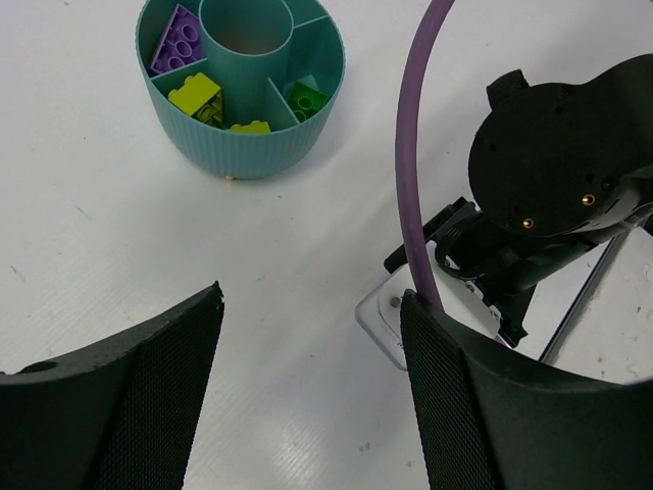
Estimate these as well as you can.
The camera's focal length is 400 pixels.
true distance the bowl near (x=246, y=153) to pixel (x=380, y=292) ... 15.6cm
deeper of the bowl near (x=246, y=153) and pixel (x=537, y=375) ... the bowl near (x=246, y=153)
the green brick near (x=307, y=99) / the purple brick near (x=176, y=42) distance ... 11.0cm
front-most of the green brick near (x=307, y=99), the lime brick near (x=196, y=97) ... the lime brick
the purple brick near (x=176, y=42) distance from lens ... 30.2cm
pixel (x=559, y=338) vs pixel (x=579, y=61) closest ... pixel (x=559, y=338)
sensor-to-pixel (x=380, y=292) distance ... 19.6cm
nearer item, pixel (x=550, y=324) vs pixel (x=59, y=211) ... pixel (x=59, y=211)
